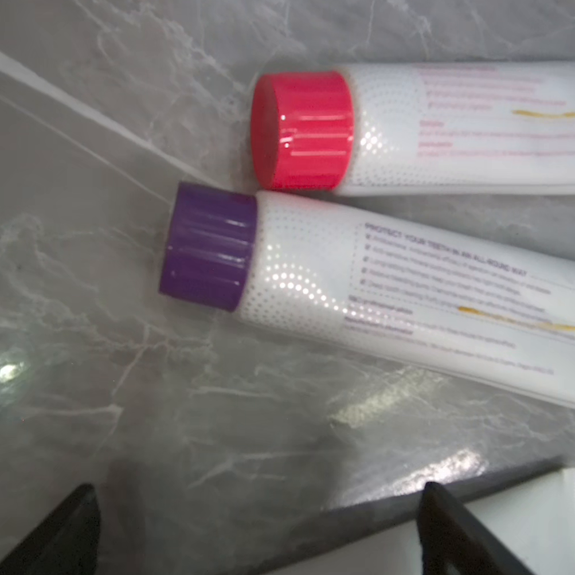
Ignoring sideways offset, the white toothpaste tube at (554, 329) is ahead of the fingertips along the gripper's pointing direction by 2.9 cm.
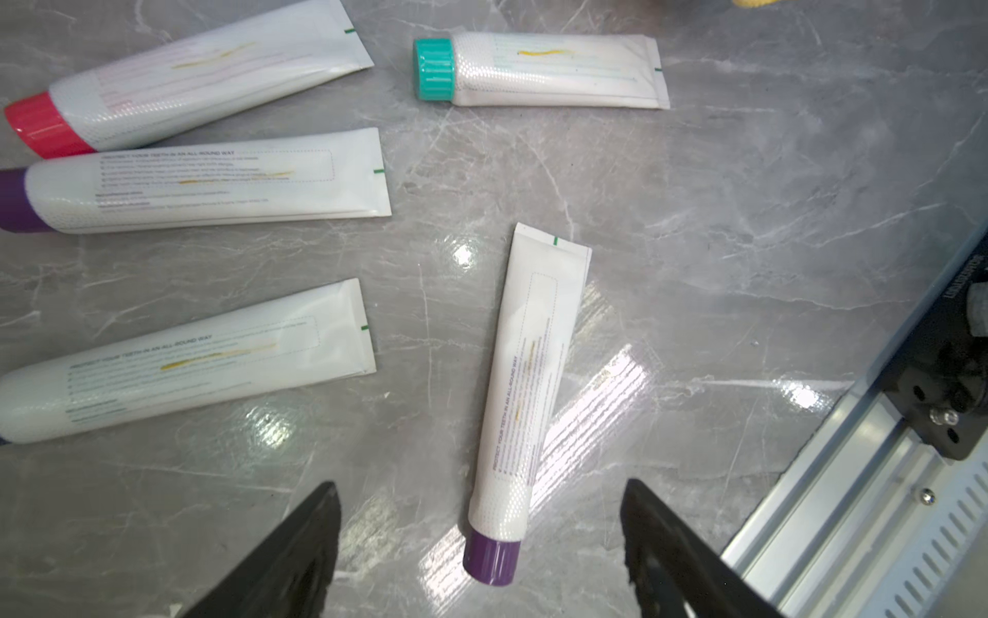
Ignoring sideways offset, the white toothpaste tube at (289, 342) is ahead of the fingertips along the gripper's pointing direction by 8.2 cm.
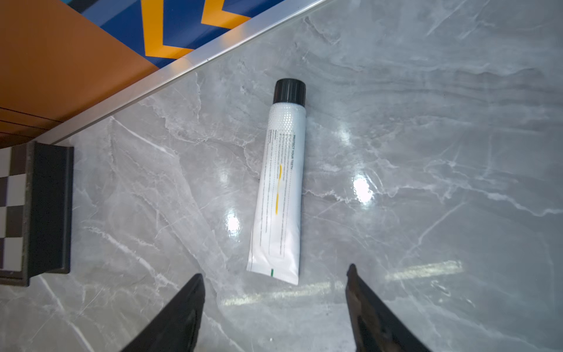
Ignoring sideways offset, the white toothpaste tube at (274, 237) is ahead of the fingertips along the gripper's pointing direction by 7.0 cm.
